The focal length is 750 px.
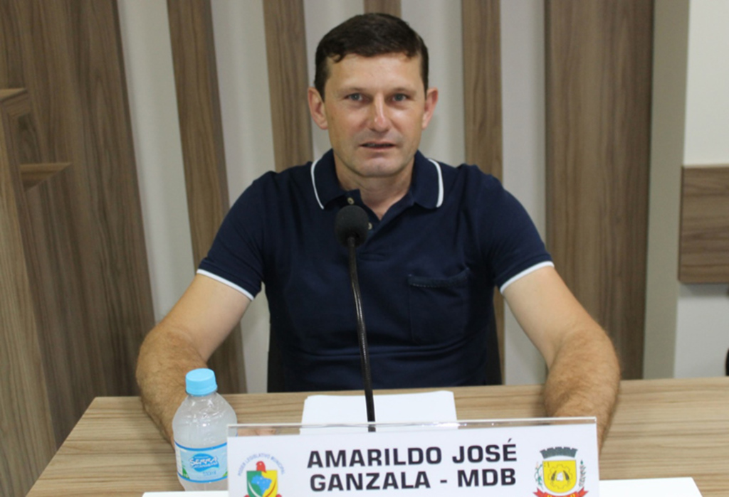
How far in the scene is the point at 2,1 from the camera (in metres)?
1.68

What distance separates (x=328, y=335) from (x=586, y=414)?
63cm

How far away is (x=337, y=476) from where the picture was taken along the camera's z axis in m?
0.72

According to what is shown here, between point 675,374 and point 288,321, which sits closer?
point 288,321

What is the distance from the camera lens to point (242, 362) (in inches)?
86.5

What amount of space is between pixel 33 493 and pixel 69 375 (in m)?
0.82

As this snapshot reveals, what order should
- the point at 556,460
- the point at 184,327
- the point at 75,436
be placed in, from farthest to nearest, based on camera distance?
the point at 184,327
the point at 75,436
the point at 556,460

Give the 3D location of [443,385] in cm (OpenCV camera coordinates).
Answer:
(16, 28, 154)

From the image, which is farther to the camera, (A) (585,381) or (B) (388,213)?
(B) (388,213)

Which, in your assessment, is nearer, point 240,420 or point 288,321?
point 240,420

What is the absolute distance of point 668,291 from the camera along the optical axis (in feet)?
6.47

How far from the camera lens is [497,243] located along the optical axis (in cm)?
150

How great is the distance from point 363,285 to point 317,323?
122 mm

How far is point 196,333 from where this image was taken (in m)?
1.39

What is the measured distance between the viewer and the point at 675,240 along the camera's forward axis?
1898 millimetres

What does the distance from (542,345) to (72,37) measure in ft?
4.47

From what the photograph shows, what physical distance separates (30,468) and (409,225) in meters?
0.94

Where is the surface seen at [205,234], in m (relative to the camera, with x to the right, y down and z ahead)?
(-0.44, -0.04, 2.06)

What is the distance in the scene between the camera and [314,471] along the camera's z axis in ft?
2.38

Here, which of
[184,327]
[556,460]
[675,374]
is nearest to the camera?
[556,460]

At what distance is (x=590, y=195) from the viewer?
2020mm

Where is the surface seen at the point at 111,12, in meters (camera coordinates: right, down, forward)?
(-0.65, -0.61, 1.92)

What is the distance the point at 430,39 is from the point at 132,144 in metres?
0.87
